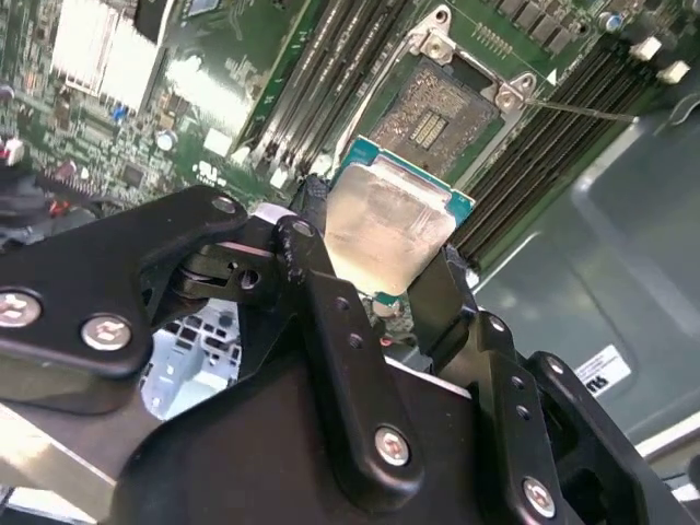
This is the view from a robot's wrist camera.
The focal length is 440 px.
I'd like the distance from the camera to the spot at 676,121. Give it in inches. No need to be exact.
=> 8 in
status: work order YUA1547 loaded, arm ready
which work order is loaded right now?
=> YUA1547
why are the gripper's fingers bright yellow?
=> they aren't yellow, the gripper's fingers are black.
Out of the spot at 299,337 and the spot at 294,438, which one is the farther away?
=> the spot at 299,337
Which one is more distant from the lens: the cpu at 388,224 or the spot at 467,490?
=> the cpu at 388,224
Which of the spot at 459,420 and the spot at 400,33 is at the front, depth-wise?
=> the spot at 459,420
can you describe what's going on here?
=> a black gripper with visible screws is holding a processor with a shiny metal top near an open socket on a green circuit board. long dark memory slots run along both sides of the socket, and there's a grey metal surface with a small white label off to the right.
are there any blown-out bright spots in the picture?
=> yes, glare on some shiny parts
